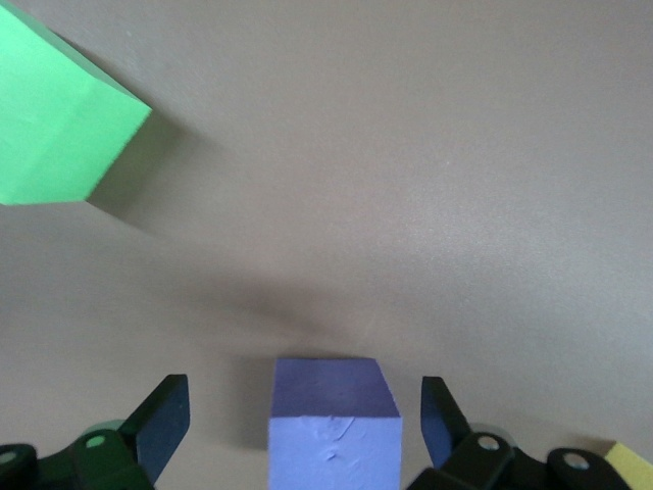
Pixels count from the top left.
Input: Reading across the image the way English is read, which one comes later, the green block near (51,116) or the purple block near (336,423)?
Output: The purple block
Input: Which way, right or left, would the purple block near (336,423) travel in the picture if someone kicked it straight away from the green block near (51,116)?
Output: Right
